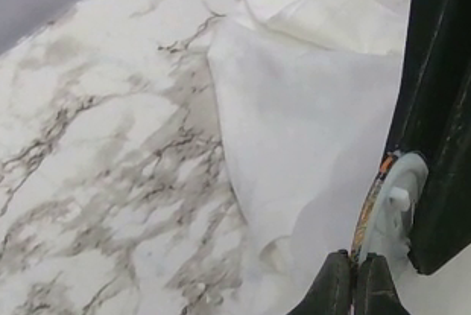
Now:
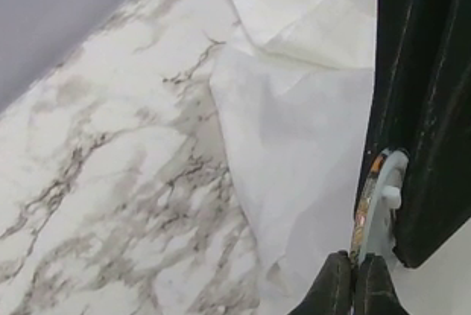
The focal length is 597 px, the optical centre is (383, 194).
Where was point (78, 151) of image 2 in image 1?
[63, 112]
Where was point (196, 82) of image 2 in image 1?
[193, 53]
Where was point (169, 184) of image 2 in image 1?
[156, 154]
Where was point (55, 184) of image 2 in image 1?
[36, 144]
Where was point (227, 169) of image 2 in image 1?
[219, 144]
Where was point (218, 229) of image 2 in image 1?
[204, 203]
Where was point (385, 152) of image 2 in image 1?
moved
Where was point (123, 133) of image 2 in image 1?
[113, 97]
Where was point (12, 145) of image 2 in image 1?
out of view
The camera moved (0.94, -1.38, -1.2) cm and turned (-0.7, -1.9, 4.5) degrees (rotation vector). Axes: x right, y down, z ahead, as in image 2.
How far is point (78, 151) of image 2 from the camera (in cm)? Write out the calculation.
Match in image 1: (63, 112)
Lens distortion: small
With the camera's turn undone = (63, 112) rotated by (0.7, 1.9, -4.5) degrees = (82, 130)
Parallax in y = 130 - 151 = -21 px
Pixels from centre = 130 - 194 = -64 px
Depth = (focal length * move down - pixels from centre * move ahead) / parallax = (597 * (-1.38) - (-64) * (-1.2)) / (-21) = (-823.86 - 76.8) / (-21) = -900.66 / (-21) = 42.9 cm
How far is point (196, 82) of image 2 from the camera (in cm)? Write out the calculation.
Match in image 1: (193, 53)
Lens distortion: small
With the camera's turn undone = (193, 53) rotated by (0.7, 1.9, -4.5) degrees = (203, 61)
Parallax in y = 61 - 82 = -21 px
Pixels from centre = 61 - 194 = -133 px
Depth = (focal length * move down - pixels from centre * move ahead) / parallax = (597 * (-1.38) - (-133) * (-1.2)) / (-21) = (-823.86 - 159.6) / (-21) = -983.46 / (-21) = 46.8 cm
